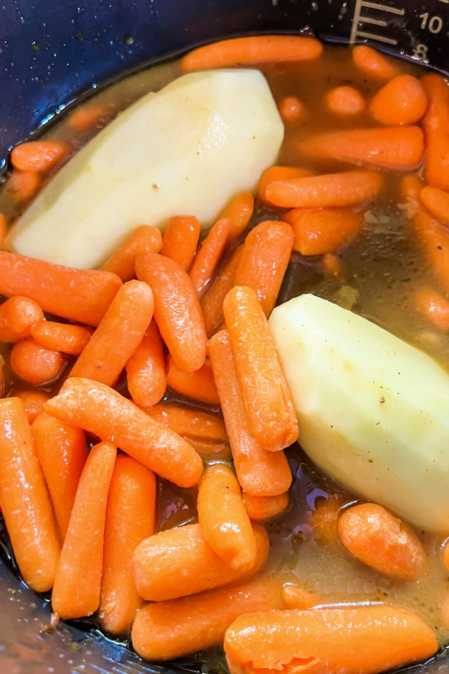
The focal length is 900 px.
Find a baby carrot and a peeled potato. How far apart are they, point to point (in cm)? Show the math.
Baby carrot: pixel (125, 540), depth ≈ 26.3 cm
Peeled potato: pixel (156, 167), depth ≈ 31.2 cm
Offset across the image ≈ 11.9 cm
Depth offset = 31.2 - 26.3 = 4.9 cm
Total distance = √(offset across the image² + depth offset²) = √(11.9² + 4.9²) = 12.9 cm
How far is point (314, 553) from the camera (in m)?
0.27
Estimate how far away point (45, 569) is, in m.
0.26
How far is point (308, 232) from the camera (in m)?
0.31
